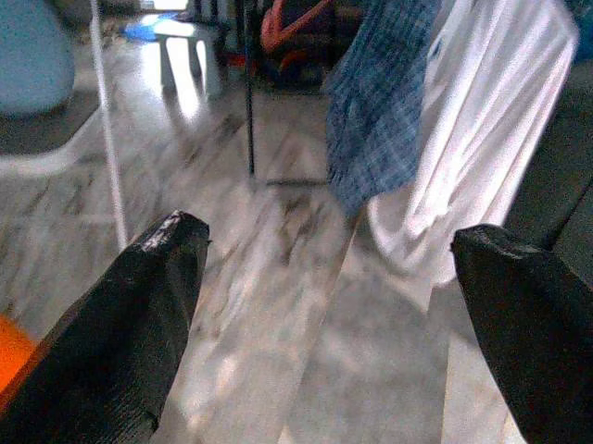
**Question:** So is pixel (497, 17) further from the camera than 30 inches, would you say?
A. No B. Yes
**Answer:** A

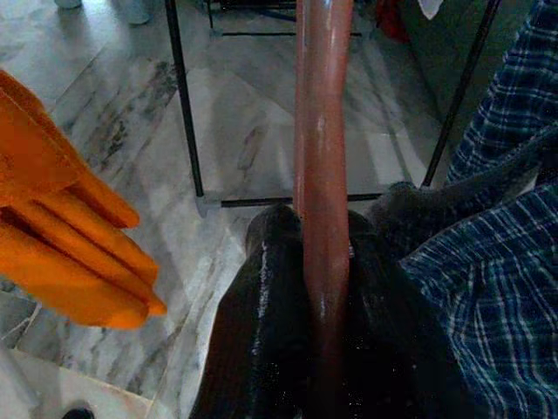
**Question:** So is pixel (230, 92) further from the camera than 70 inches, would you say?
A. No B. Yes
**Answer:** A

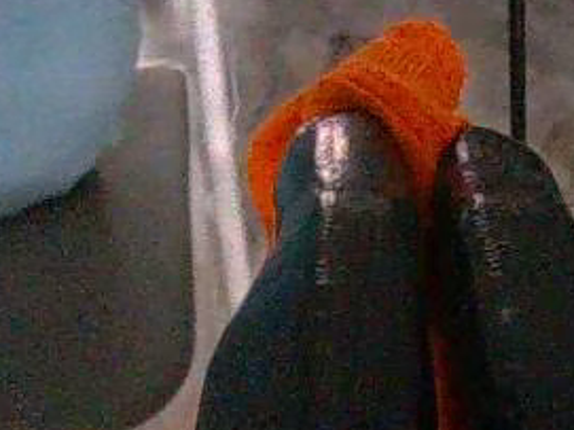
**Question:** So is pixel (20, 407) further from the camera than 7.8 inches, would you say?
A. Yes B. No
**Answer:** A

